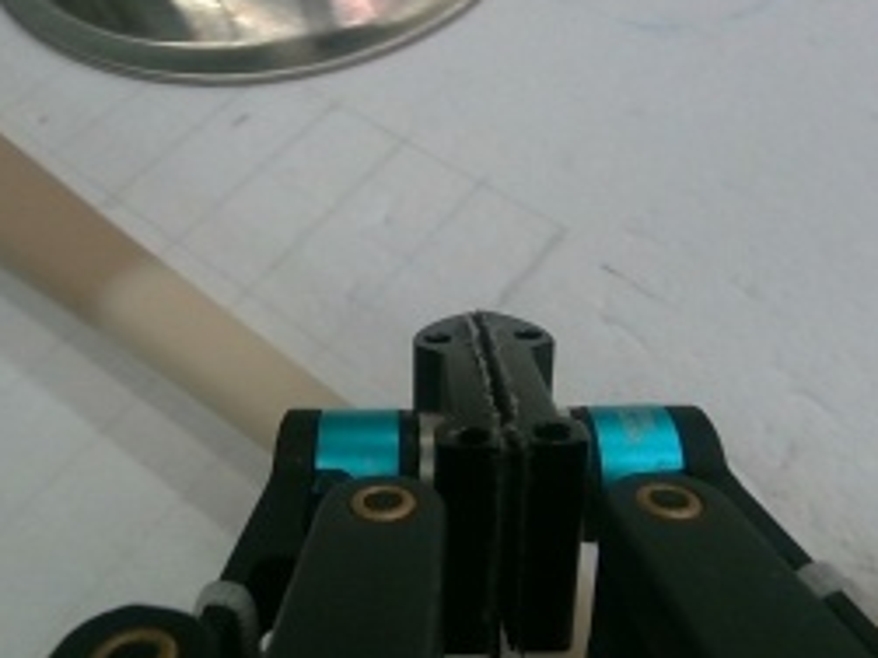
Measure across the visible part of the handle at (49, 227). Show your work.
Physical size ≈ 1.9 cm
Edges: (17, 275), (73, 194)
Apparent size = √((73 − 17)² + (275 − 194)²) = 98 px
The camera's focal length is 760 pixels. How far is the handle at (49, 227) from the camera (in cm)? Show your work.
Distance = focal length × physical size ÷ apparent size = 760 × 1.9 ÷ 98 = 14.7 cm
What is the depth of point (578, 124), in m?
0.161
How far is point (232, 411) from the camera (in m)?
0.127
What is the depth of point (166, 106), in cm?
16.8
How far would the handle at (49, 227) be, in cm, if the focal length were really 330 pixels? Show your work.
Distance = focal length × physical size ÷ apparent size = 330 × 1.9 ÷ 98 = 6.4 cm
